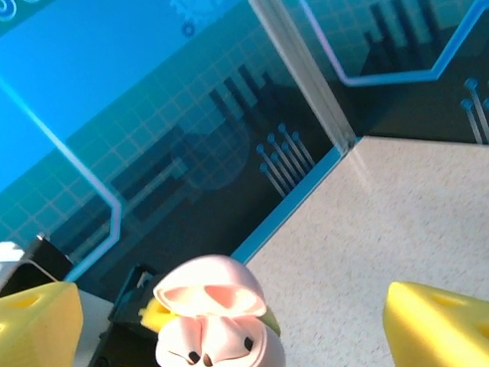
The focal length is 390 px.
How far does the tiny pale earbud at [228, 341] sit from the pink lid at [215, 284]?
roughly 1.9 cm
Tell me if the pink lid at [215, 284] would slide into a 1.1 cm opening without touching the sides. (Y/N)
N
